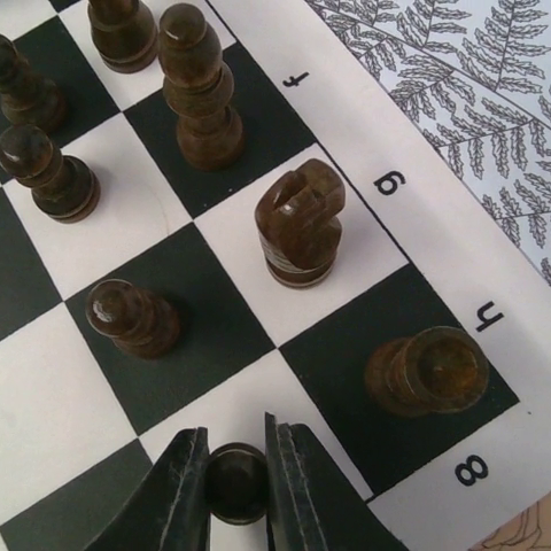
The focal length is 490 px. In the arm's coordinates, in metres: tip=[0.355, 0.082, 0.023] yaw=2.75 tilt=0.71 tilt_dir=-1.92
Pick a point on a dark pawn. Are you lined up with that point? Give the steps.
Dark pawn: at (238, 482)
Where the gripper would land if lowered straight down: (246, 454)
Offset right in the picture ≈ -0.001 m
Offset up in the picture ≈ -0.005 m
Picture right, in the arm's axes = (cos(yaw), sin(yaw)) = (cos(2.75), sin(2.75)) = (-0.924, 0.382)
Picture up, in the arm's axes = (-sin(yaw), cos(yaw)) = (-0.382, -0.924)
Move = offset right × picture right + offset up × picture up = -0.001 × (-0.924, 0.382) + (-0.005) × (-0.382, -0.924) = (0.003, 0.004) m
Goal = tip + move = (0.355, 0.082) + (0.003, 0.004) = (0.358, 0.086) m
Length of the move = √(0.003² + 0.004²) = 0.005 m
Lined up (within 0.02 m)? 0.005 < 0.02, so yes
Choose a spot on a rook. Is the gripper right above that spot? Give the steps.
Rook: at (424, 370)
Where the gripper would land if lowered straight down: (246, 454)
Offset right in the picture ≈ 0.030 m
Offset up in the picture ≈ 0.014 m
Picture right, in the arm's axes = (cos(yaw), sin(yaw)) = (cos(2.75), sin(2.75)) = (-0.924, 0.382)
Picture up, in the arm's axes = (-sin(yaw), cos(yaw)) = (-0.382, -0.924)
Move = offset right × picture right + offset up × picture up = 0.030 × (-0.924, 0.382) + 0.014 × (-0.382, -0.924) = (-0.033, -0.001) m
Goal = tip + move = (0.355, 0.082) + (-0.033, -0.001) = (0.322, 0.081) m
Length of the move = √((-0.033)² + (-0.001)²) = 0.033 m
Lined up (within 0.02 m)? 0.033 ≥ 0.02, so no
